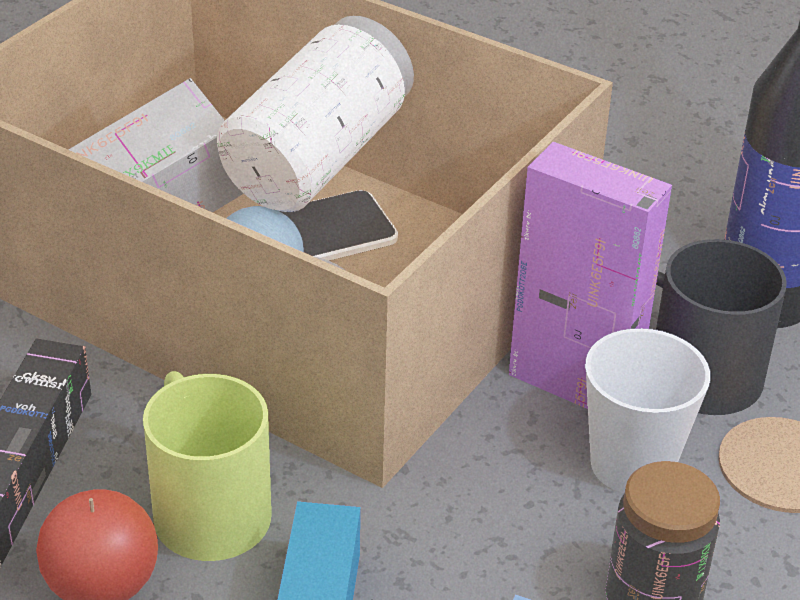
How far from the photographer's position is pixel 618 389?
1147 millimetres

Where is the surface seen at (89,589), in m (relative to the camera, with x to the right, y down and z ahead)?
(-0.188, 0.176, 1.005)

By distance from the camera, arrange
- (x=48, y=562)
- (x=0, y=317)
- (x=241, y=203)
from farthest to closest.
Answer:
(x=241, y=203) > (x=0, y=317) > (x=48, y=562)

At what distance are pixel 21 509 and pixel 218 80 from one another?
49.4cm

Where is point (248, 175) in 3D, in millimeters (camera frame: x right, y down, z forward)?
(-108, -89, 1185)

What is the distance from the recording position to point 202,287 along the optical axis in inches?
44.15

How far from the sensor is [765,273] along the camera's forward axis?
3.902ft

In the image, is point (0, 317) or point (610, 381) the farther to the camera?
point (0, 317)

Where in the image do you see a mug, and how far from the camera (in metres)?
(720, 332), 1.144 metres

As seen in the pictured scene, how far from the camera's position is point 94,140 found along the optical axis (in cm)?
121.3

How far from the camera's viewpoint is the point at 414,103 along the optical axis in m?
1.330

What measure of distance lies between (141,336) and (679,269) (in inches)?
15.41

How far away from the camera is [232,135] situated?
1165 millimetres

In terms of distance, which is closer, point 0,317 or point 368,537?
point 368,537

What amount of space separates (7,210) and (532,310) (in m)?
0.387

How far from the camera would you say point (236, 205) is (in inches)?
53.84

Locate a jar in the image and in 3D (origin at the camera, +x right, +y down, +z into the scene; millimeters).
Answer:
[315, 113], at (-59, -131, 1163)

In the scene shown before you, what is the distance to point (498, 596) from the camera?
1060 mm

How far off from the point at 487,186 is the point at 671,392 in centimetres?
27.5
